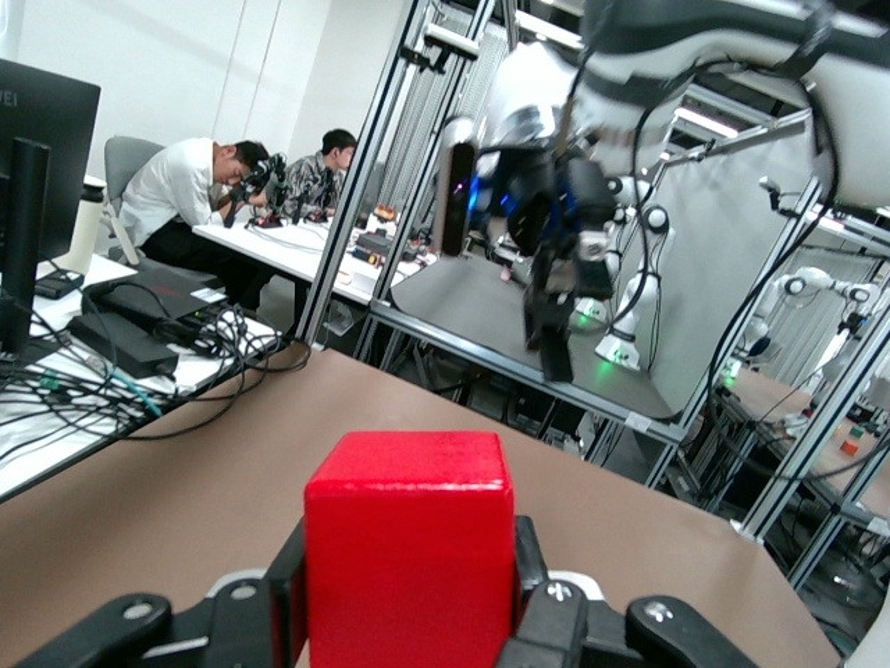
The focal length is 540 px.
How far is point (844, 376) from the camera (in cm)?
120.9
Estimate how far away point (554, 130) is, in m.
0.437
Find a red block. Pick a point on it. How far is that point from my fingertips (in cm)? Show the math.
Where the fingertips would meet: at (415, 544), depth: about 16.4 cm
Red block: at (409, 508), depth: about 11.8 cm
Ahead = object depth - fingertip depth = 11.8 - 16.4 = -4.6 cm
Right of the fingertips: about 0.2 cm
Down from the fingertips: about -2.5 cm
Straight-line distance = sqrt(ahead^2 + right^2 + down^2) = sqrt((-4.6)^2 + 0.2^2 + (-2.5)^2) = 5.2 cm
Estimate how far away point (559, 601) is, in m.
0.111
